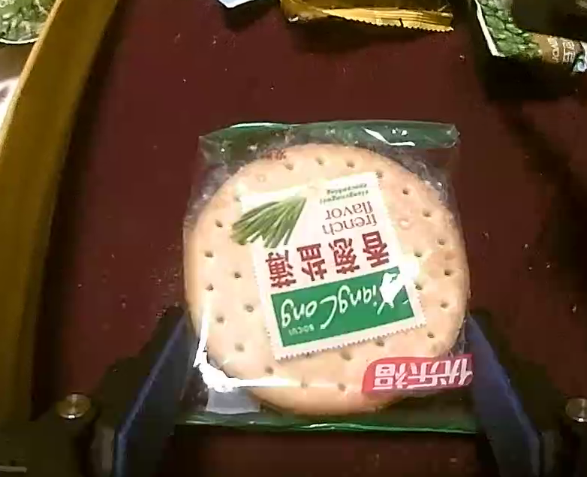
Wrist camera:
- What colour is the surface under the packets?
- dark maroon
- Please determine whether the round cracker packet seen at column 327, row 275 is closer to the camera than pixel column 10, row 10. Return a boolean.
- true
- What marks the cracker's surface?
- It is dotted with small holes.
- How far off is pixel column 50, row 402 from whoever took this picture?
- 112 millimetres
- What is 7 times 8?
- 56
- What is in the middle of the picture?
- a round cracker in a clear wrapper
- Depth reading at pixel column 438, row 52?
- 166 millimetres
